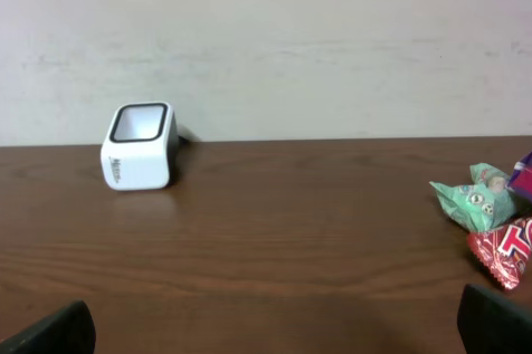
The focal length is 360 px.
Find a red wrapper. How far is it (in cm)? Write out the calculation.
Position in the image: (501, 246)
Edge pixels: (504, 225), (521, 275)
Size in the image = √((521 − 504)² + (275 − 225)²) = 53 px
True size ≈ 4.3 cm
Depth = focal length × true size / size in the image = 360 × 4.3 / 53 = 29.2 cm
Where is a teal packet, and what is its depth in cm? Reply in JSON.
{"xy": [478, 204], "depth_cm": 36.6}
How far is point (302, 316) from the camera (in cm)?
30.3
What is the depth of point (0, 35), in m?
0.566
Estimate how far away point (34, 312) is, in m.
0.322
